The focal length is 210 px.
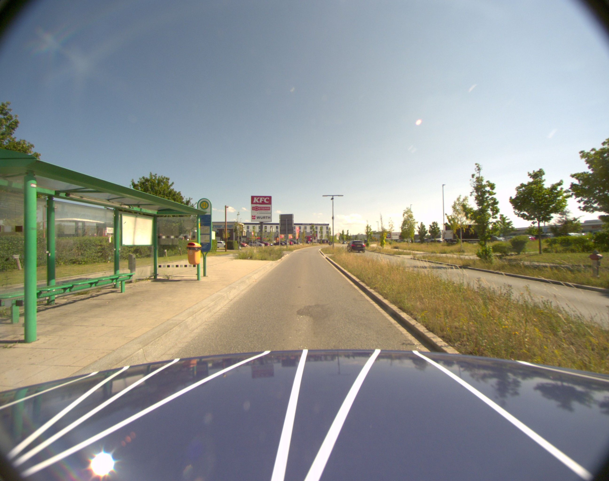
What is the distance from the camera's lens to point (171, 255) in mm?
17484

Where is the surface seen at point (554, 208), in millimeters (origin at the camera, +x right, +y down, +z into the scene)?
(17172, -2365, 14736)

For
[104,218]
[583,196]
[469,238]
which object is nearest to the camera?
[104,218]

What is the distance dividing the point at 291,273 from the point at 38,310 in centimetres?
814

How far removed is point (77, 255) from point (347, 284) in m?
13.5

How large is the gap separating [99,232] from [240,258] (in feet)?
34.0

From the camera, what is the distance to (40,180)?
2.86m

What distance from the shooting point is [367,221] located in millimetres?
41131

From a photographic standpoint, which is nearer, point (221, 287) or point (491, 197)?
point (221, 287)

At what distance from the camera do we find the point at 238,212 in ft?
117

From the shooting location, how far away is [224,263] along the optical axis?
1374cm

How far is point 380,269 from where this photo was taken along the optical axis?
346 inches

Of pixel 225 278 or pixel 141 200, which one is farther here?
pixel 225 278

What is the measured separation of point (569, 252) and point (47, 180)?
27.9 m

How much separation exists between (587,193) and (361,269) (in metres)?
13.9

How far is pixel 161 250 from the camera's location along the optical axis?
16478mm

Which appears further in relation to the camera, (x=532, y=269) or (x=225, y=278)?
(x=532, y=269)

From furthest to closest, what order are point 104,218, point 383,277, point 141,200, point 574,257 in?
point 574,257 → point 383,277 → point 104,218 → point 141,200

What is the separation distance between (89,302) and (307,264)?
36.2 feet

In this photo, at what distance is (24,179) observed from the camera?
2.72 meters

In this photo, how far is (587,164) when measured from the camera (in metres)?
12.0

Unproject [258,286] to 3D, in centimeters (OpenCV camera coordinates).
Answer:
(-179, 163, 804)

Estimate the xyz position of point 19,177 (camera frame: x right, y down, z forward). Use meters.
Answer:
(-3.57, -0.81, 2.67)
